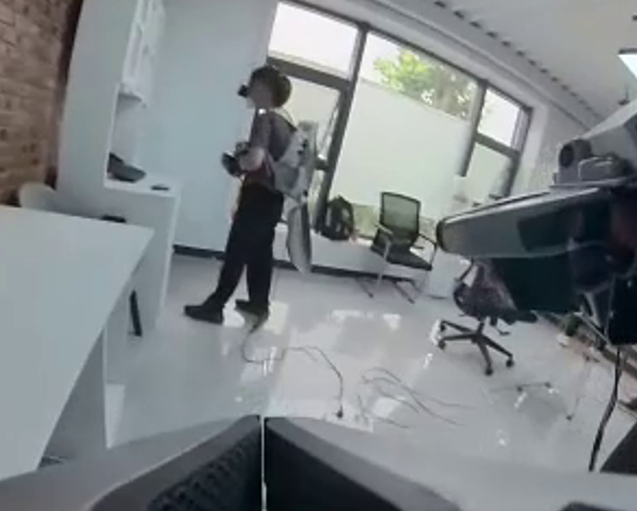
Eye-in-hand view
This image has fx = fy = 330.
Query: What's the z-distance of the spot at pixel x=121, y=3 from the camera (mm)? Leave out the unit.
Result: 1215
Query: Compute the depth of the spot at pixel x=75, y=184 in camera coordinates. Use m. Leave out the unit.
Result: 1.383
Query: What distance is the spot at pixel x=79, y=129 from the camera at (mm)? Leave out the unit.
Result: 1321
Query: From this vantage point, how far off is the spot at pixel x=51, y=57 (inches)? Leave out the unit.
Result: 43.1
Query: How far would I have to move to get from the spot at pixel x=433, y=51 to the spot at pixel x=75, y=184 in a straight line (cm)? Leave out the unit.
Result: 445.1
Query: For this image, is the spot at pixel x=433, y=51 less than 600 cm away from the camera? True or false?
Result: True
